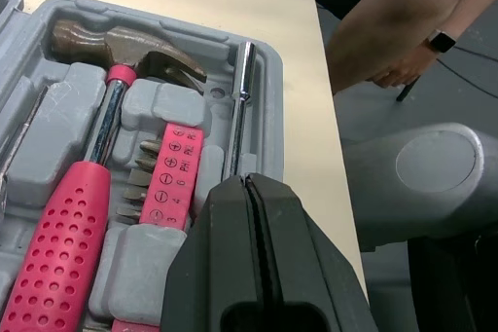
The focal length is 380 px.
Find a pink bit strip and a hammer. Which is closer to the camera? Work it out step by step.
Pink bit strip: pixel (166, 174), depth ≈ 14.0 cm
Hammer: pixel (125, 45), depth ≈ 17.4 cm
Compare the depths: 14.0 < 17.4
Closer: pink bit strip
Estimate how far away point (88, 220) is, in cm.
12.5
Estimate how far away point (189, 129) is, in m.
0.15
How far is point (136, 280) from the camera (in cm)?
11.6
